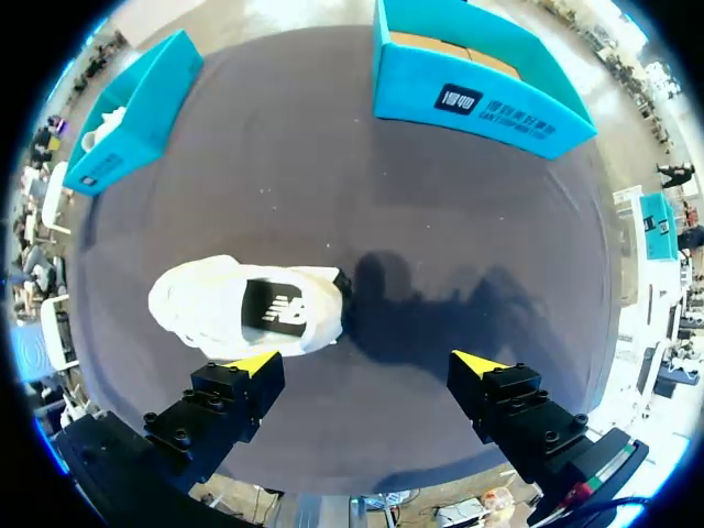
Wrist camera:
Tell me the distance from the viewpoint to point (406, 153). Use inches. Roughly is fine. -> 12 inches.
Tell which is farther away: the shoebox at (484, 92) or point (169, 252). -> Point (169, 252).
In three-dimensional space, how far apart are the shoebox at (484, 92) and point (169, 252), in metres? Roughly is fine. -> 0.51 metres.
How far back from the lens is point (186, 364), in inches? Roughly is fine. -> 10 inches.
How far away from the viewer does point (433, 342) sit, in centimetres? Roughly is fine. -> 29 centimetres.
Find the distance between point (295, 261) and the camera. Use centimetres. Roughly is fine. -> 28 centimetres.
